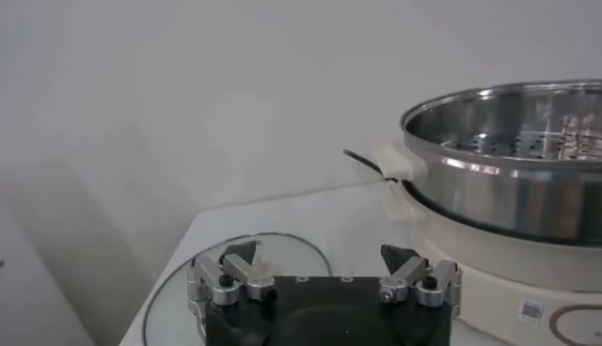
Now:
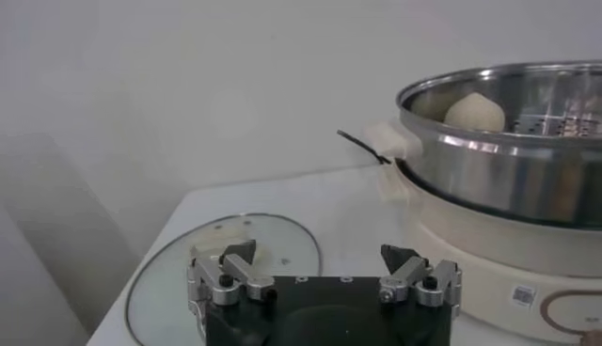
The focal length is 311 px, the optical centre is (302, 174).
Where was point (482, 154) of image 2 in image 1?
[484, 176]
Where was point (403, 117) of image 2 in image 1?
[407, 140]
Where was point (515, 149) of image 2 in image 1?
[516, 171]
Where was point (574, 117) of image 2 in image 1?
[573, 134]
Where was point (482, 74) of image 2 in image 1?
[481, 94]
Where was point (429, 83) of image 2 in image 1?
[430, 104]
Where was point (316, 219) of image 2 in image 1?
[325, 237]
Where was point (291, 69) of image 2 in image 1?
[296, 91]
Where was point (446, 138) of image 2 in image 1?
[449, 161]
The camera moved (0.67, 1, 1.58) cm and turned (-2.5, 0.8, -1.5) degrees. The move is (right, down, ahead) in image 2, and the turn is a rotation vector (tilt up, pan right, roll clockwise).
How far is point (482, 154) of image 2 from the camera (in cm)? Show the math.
Same point in image 1: (484, 176)
Lens distortion: small
Without the rotation = (484, 176) rotated by (2.5, -0.8, 1.5) degrees = (478, 167)
Parallax in y = 167 - 154 = 13 px
Pixels from centre = 167 - 174 = -7 px
Depth = (focal length * move down - pixels from centre * move ahead) / parallax = (311 * 1 - (-7) * 1.58) / 13 = (311 - (-11.06)) / 13 = 322.06 / 13 = 24.8 cm
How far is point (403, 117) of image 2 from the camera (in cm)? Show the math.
Same point in image 1: (407, 140)
Lens distortion: small
Without the rotation = (407, 140) rotated by (2.5, -0.8, 1.5) degrees = (404, 129)
Parallax in y = 129 - 117 = 12 px
Pixels from centre = 129 - 174 = -45 px
Depth = (focal length * move down - pixels from centre * move ahead) / parallax = (311 * 1 - (-45) * 1.58) / 12 = (311 - (-71.1)) / 12 = 382.1 / 12 = 31.8 cm
